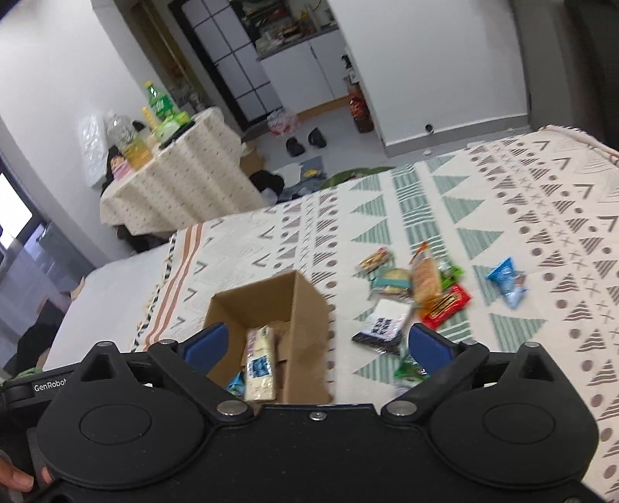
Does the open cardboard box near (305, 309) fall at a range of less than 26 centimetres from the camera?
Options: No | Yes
No
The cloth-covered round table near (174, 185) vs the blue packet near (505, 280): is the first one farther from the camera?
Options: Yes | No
Yes
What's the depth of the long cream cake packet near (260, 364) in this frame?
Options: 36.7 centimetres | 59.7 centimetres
36.7 centimetres
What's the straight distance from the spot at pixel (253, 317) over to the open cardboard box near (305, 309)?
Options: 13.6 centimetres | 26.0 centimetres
13.6 centimetres
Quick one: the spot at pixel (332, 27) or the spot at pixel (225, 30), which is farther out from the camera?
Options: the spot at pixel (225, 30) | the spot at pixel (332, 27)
the spot at pixel (225, 30)
